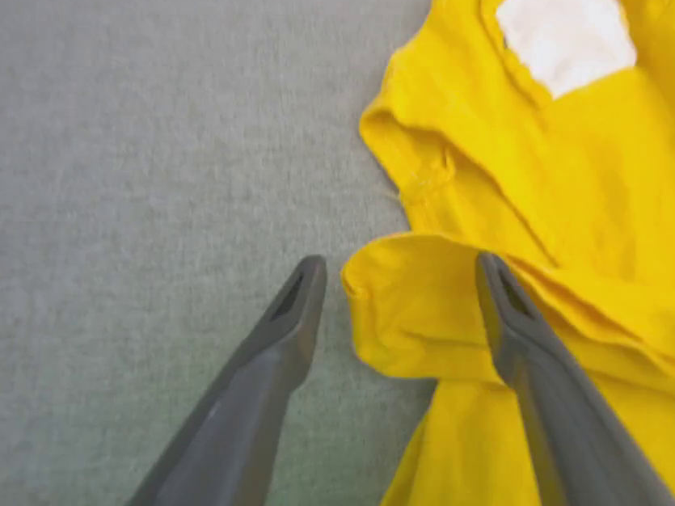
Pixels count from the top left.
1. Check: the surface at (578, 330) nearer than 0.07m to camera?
No.
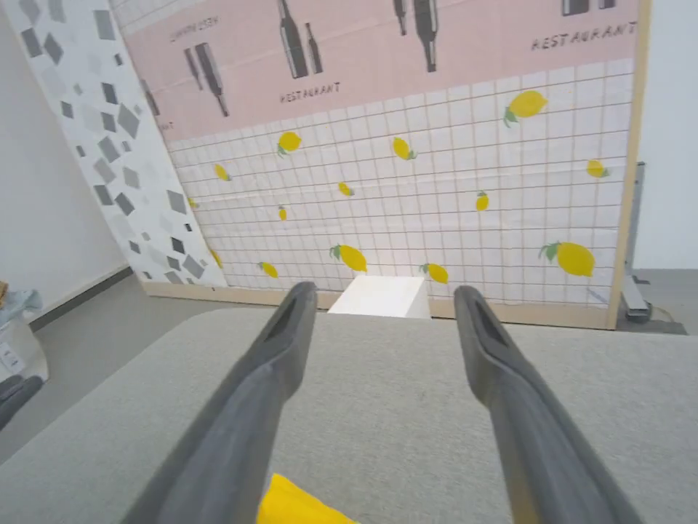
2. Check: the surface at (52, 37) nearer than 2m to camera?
Yes.
